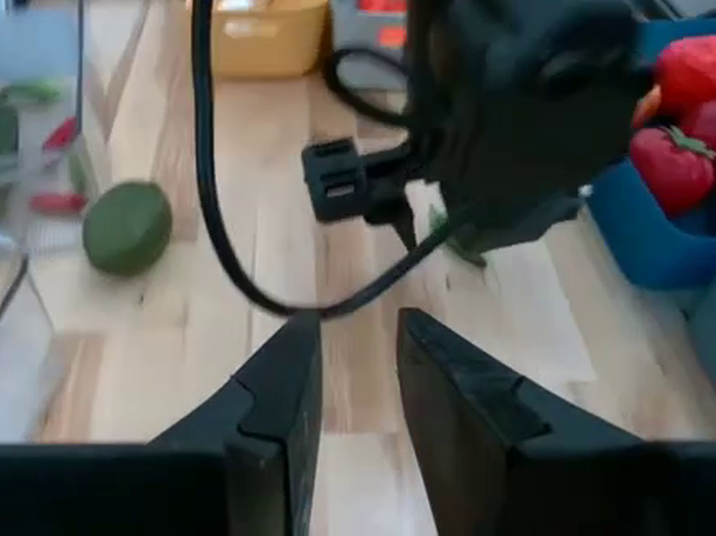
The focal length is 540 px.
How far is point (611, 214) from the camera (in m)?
0.392
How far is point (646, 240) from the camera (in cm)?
35.5
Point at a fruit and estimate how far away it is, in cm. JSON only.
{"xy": [672, 157], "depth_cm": 37.5}
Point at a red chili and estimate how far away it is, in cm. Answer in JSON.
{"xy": [55, 204], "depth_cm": 41.6}
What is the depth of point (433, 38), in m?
0.208
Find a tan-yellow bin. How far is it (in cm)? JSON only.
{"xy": [265, 40], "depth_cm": 49.1}
